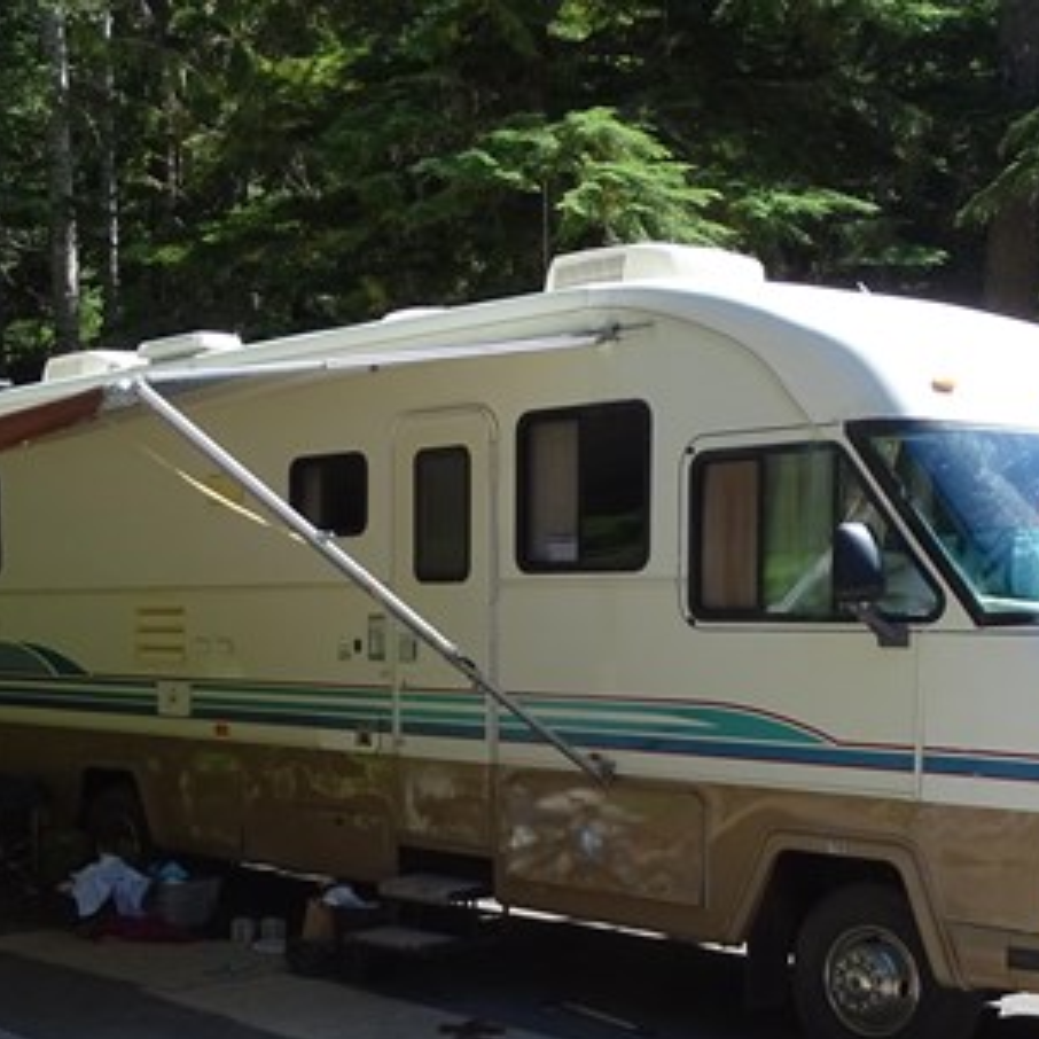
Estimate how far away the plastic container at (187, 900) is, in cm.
970.3
